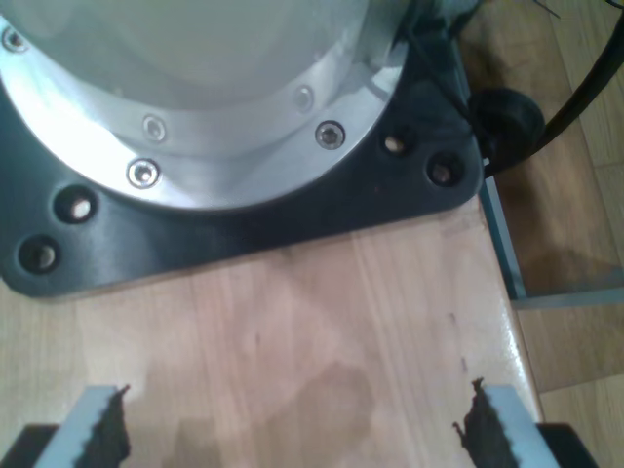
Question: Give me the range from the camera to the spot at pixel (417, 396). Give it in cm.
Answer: 18.1 cm.

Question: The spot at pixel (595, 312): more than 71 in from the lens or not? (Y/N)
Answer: N.

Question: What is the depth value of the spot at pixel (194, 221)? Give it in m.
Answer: 0.162 m.

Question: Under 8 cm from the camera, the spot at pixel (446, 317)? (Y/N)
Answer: N.

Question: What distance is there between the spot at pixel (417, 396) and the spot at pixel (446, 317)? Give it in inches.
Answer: 1.0 in.

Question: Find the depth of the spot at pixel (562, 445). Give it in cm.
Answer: 11.3 cm.

